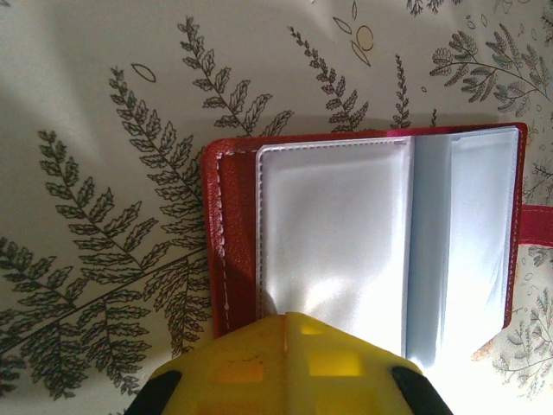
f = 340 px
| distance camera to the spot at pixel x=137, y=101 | 2.8 inches |
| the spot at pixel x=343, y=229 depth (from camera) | 4.1 inches |
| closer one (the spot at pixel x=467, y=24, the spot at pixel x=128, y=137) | The spot at pixel x=128, y=137 |
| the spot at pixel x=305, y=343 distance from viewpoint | 2.9 inches |
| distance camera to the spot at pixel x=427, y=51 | 4.7 inches |
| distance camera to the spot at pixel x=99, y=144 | 2.7 inches |
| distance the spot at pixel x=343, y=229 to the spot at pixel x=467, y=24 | 4.0 inches |
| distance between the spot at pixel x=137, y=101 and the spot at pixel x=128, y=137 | 0.3 inches |
